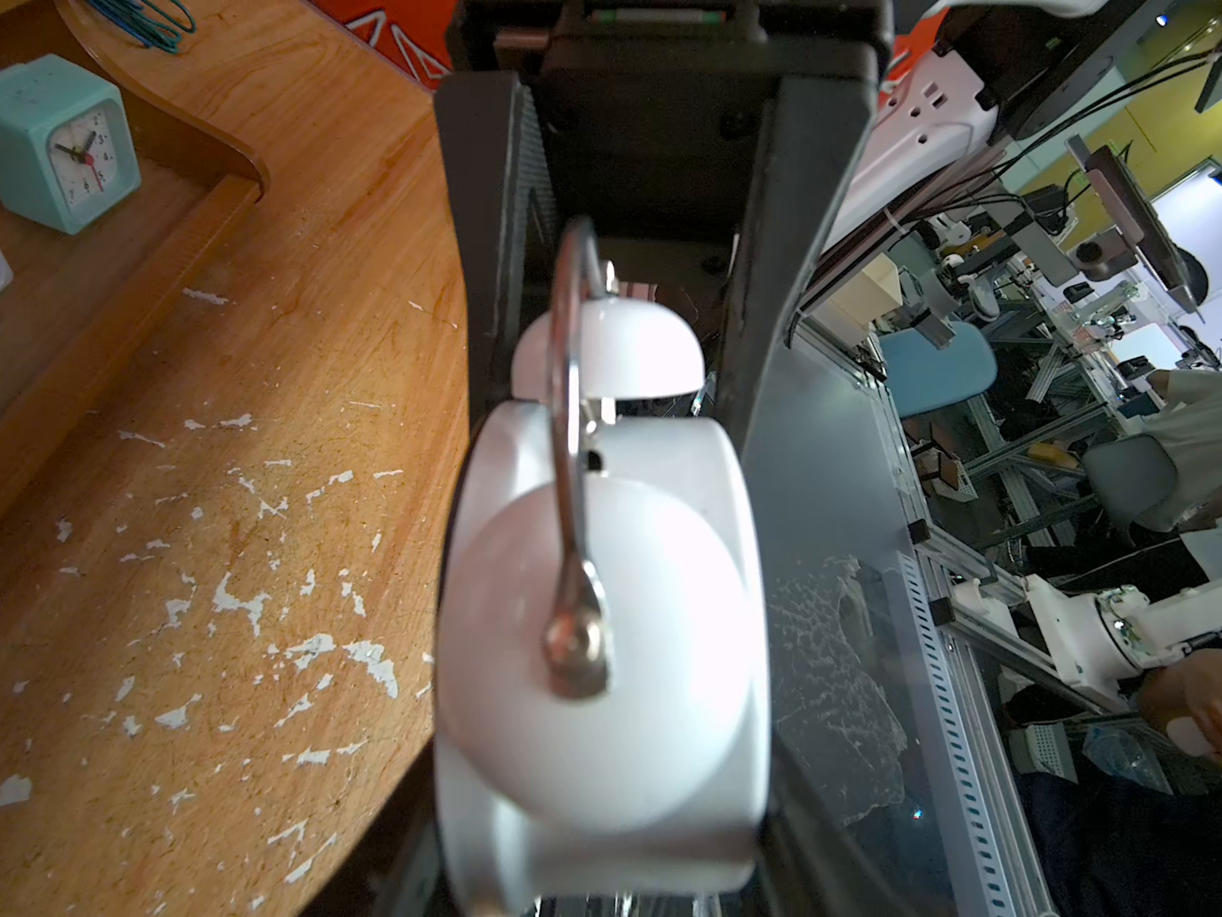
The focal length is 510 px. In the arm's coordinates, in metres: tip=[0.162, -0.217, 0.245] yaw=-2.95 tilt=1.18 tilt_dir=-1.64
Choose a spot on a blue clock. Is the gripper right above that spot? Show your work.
Blue clock: at (45, 112)
Spot straight below the gripper: (601, 734)
Error right in the picture: about -0.228 m
Error up in the picture: about 0.255 m
Picture right, in the arm's axes = (cos(yaw), sin(yaw)) = (cos(-2.95), sin(-2.95)) = (-0.982, -0.190)
Picture up, in the arm's axes = (-sin(yaw), cos(yaw)) = (0.190, -0.982)
Move = error right * picture right + error up * picture up = -0.228 * (-0.982, -0.190) + 0.255 * (0.190, -0.982) = (0.272, -0.207) m
Goal = tip + move = (0.162, -0.217) + (0.272, -0.207) = (0.434, -0.424) m
Length of the move = sqrt(0.272^2 + (-0.207)^2) = 0.342 m
Lined up (within 0.02 m)? 0.342 >= 0.02, so no
